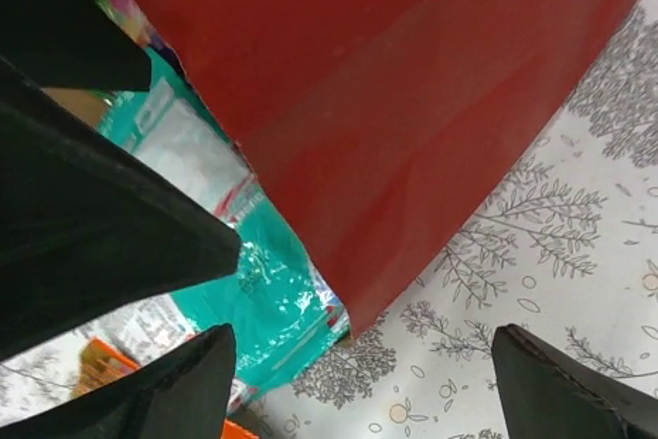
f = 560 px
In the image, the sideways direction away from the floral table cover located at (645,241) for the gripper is left.
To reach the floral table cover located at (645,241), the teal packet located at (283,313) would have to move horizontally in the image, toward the right.
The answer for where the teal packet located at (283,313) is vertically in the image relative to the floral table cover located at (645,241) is down.
